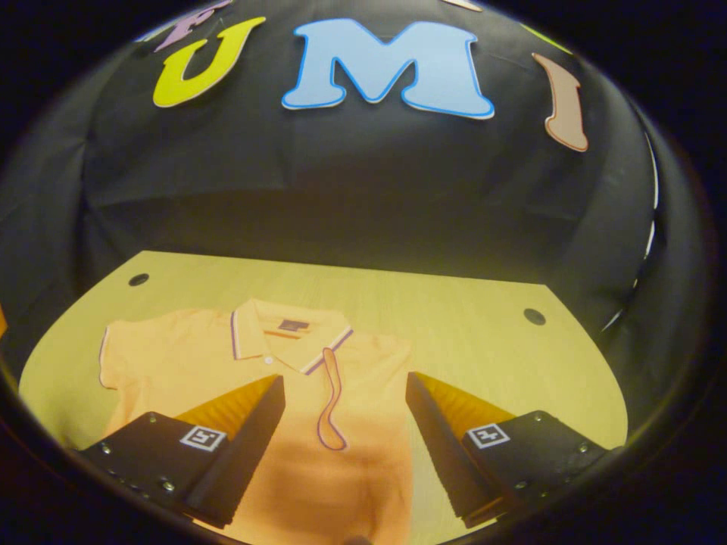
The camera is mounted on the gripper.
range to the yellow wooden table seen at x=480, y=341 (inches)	12.8
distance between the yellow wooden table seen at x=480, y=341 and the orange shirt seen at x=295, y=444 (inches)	11.7
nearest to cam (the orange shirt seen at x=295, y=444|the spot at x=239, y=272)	orange shirt seen at x=295, y=444
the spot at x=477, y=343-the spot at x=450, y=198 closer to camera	spot at x=477, y=343
